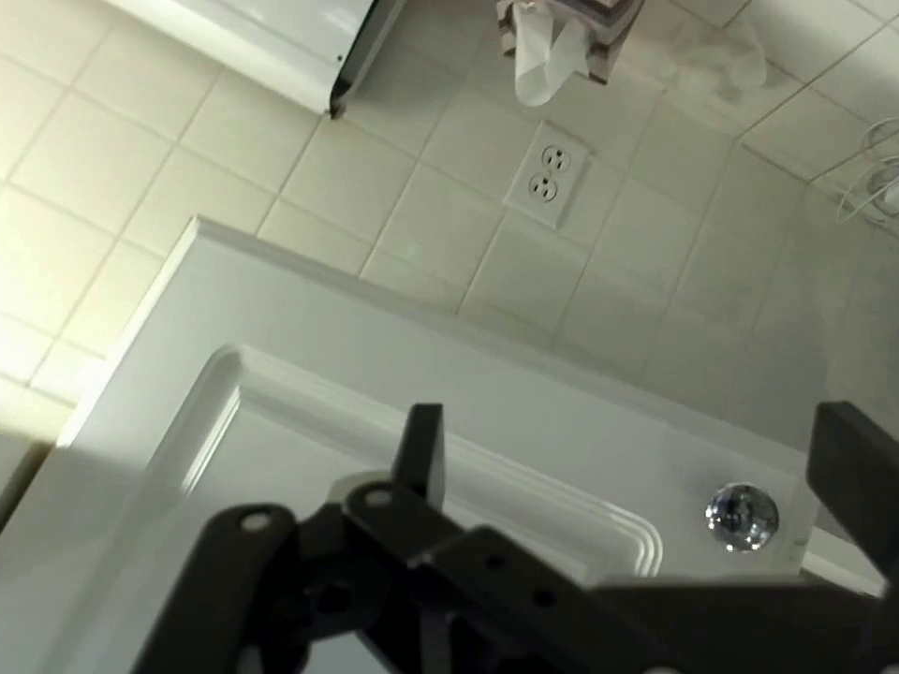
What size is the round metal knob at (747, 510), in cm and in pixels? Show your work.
Real span ≈ 2.9 cm
Edges: (718, 540), (765, 493)
Apparent span = √((765 - 718)² + (540 - 493)²) = 66 px
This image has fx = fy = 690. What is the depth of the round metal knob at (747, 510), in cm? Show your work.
Depth = focal length × real span / apparent span = 690 × 2.9 / 66 = 30.3 cm
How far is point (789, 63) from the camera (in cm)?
69.2
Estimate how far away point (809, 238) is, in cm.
87.8
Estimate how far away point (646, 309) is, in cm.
80.3
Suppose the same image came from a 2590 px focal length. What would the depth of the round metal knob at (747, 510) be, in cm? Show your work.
Depth = focal length × real span / apparent span = 2590 × 2.9 / 66 = 113.8 cm
